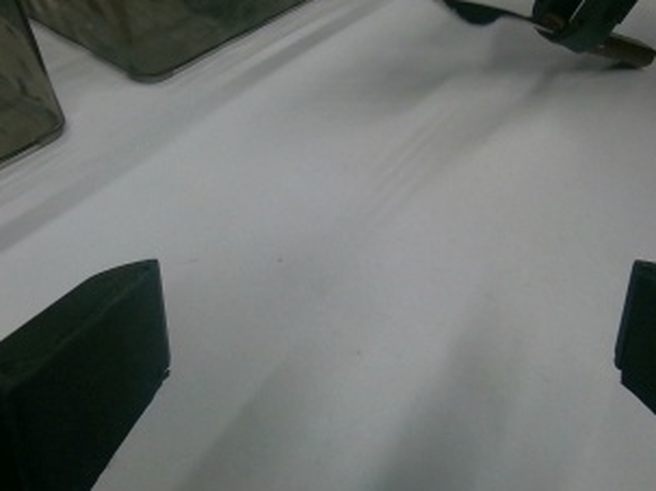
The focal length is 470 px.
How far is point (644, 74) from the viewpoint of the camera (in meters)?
0.260

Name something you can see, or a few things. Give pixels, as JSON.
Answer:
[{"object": "fork", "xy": [490, 14]}]

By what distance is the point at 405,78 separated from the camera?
0.228 meters

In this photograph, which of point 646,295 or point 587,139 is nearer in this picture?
point 646,295

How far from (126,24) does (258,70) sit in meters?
0.058

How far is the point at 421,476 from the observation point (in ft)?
0.382

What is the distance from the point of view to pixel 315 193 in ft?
0.568

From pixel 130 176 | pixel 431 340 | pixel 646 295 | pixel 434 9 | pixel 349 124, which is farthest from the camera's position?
pixel 434 9

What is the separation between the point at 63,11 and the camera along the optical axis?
200 millimetres

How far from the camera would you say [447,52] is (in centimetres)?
24.8

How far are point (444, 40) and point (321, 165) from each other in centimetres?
13.1

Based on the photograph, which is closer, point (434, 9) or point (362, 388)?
point (362, 388)

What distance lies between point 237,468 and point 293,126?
13.2 centimetres

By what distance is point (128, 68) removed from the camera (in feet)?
0.650

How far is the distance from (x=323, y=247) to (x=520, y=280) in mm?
69

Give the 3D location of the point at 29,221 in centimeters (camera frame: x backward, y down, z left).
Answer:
(-15.2, -0.8, 9.5)

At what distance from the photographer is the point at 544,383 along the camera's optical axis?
13.6 cm

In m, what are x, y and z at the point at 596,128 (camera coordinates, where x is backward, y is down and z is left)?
(-0.221, -0.057, -0.130)
